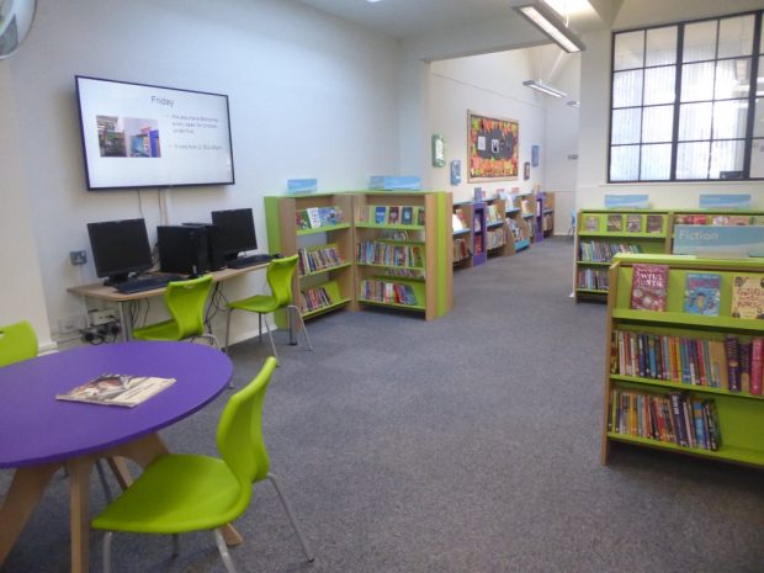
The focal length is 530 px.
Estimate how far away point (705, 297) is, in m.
2.508
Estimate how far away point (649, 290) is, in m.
2.602
